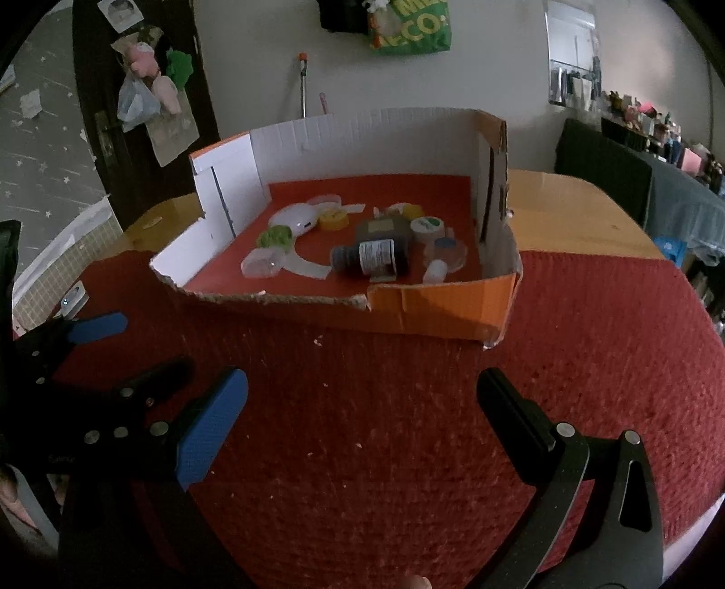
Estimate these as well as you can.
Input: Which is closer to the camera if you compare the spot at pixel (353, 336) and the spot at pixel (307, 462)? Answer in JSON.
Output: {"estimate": "spot at pixel (307, 462)"}
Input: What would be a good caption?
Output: Gripper facing an open box of small items
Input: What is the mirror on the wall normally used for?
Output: Seeing your reflection
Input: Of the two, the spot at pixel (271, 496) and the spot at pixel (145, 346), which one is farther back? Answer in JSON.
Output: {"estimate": "spot at pixel (145, 346)"}
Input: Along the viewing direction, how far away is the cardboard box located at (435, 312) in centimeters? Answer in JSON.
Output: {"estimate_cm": 13.5}
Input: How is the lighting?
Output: The lighting is rather dim, with the corners of the photo especially dark.
